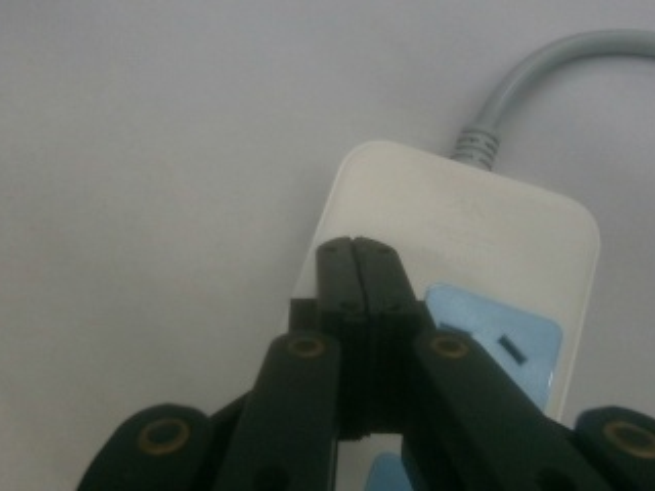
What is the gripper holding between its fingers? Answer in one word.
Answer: Nothing
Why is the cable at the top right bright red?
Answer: The cable isn't red; it's grey.
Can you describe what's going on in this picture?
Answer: A black gripper with its fingers closed together is in front of a white power strip with blue socket areas. A grey cable comes out of the far end of the strip and curves off to the right. Everything sits on a plain, pale surface.
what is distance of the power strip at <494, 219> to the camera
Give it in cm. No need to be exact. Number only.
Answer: 12
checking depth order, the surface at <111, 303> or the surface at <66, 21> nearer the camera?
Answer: surface at <111, 303>
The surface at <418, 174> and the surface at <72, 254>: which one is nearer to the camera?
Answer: surface at <418, 174>
